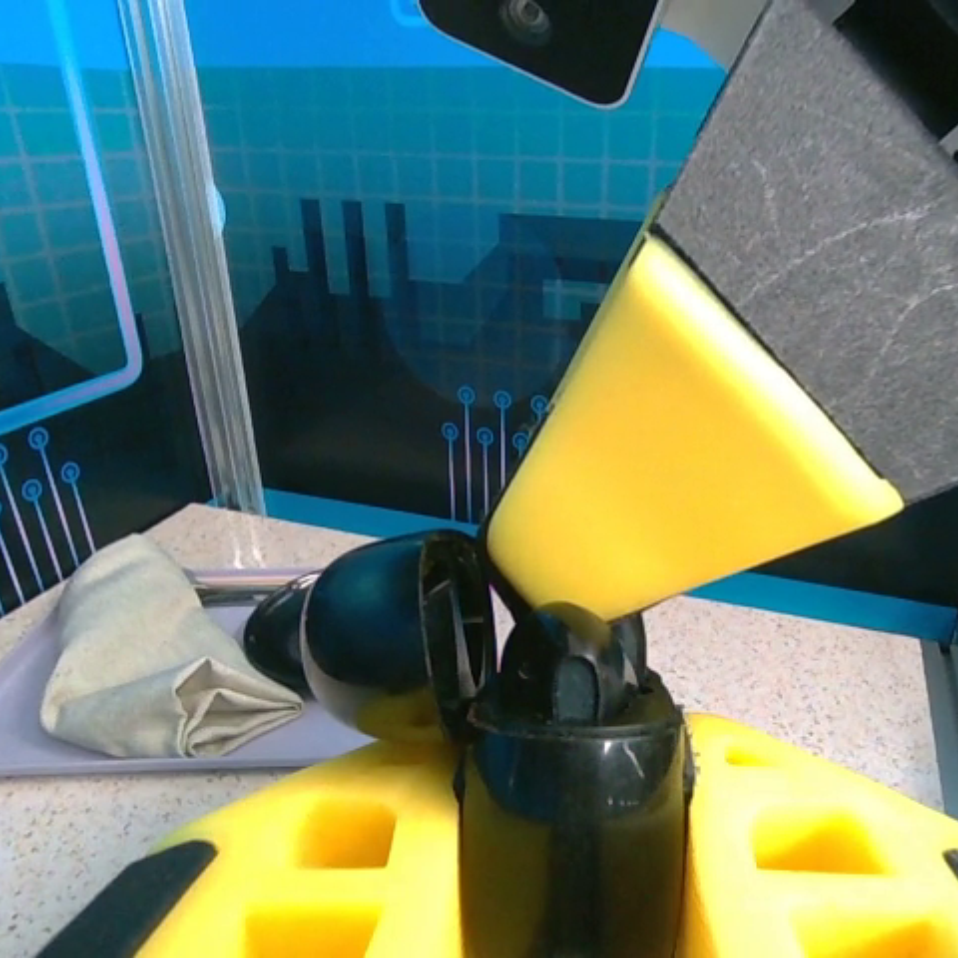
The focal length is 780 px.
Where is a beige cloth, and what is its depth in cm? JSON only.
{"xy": [150, 683], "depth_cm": 47.3}
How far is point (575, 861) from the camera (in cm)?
6.1
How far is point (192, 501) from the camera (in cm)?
80.8
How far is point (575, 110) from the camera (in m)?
0.60
